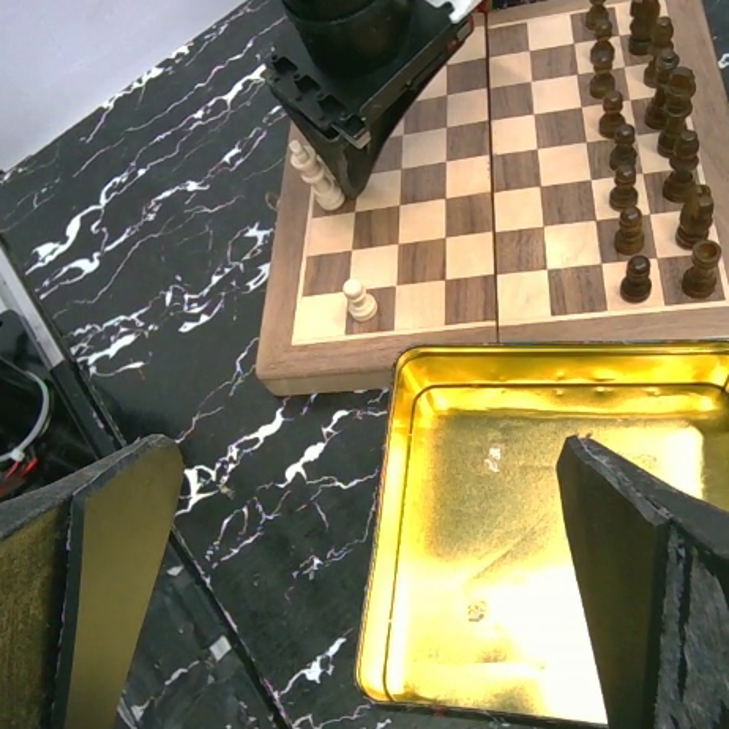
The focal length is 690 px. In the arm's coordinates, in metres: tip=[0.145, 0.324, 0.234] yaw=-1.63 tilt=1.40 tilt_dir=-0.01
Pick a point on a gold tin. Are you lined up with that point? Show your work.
Gold tin: pixel (475, 639)
Going straight down, the gripper lands at: (499, 622)
Offset right in the picture ≈ -0.012 m
Offset up in the picture ≈ -0.007 m
Picture right, in the arm's axes = (cos(yaw), sin(yaw)) = (cos(-1.63), sin(-1.63)) = (-0.059, -0.998)
Picture up, in the arm's axes = (-sin(yaw), cos(yaw)) = (0.998, -0.059)
Move = offset right × picture right + offset up × picture up = -0.012 × (-0.059, -0.998) + (-0.007) × (0.998, -0.059) = (-0.006, 0.012) m
Goal = tip + move = (0.145, 0.324) + (-0.006, 0.012) = (0.139, 0.336) m
Length of the move = √((-0.006)² + 0.012²) = 0.013 m
Lined up (within 0.02 m)? 0.013 < 0.02, so yes
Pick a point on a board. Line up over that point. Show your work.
Board: pixel (471, 237)
Going straight down, the gripper lands at: (499, 622)
Offset right in the picture ≈ 0.005 m, after correcting for the viewing angle (in raw pixels, the point is left of the landing spot)
Offset up in the picture ≈ 0.215 m
Picture right, in the arm's axes = (cos(yaw), sin(yaw)) = (cos(-1.63), sin(-1.63)) = (-0.059, -0.998)
Picture up, in the arm's axes = (-sin(yaw), cos(yaw)) = (0.998, -0.059)
Move = offset right × picture right + offset up × picture up = 0.005 × (-0.059, -0.998) + 0.215 × (0.998, -0.059) = (0.214, -0.018) m
Goal = tip + move = (0.145, 0.324) + (0.214, -0.018) = (0.359, 0.306) m
Length of the move = √(0.214² + (-0.018)²) = 0.215 m
Lined up before the move (within 0.02 m)? 0.215 ≥ 0.02, so no
